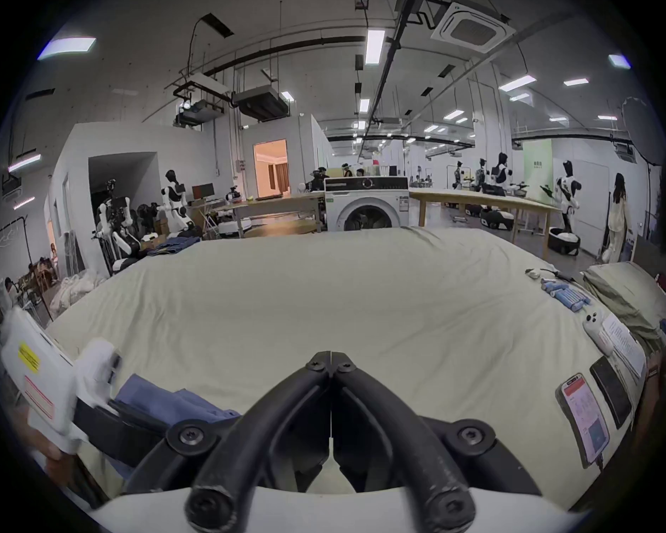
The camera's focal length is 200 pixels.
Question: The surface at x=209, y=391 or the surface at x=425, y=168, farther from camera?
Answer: surface at x=425, y=168

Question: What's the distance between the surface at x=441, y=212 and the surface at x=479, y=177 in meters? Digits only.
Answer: 1.44

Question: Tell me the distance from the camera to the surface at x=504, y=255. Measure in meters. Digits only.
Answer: 0.56

